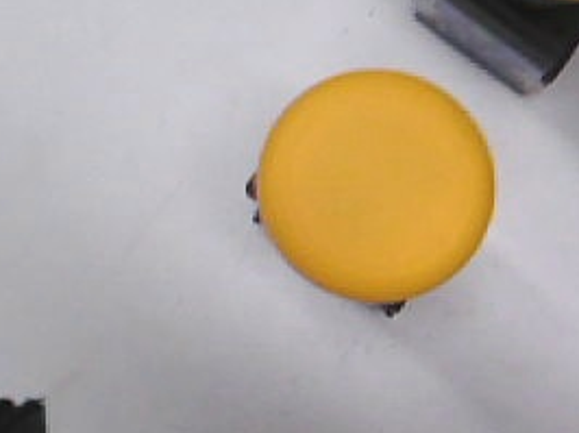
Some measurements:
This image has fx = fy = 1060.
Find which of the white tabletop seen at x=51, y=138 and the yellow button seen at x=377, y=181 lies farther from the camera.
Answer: white tabletop
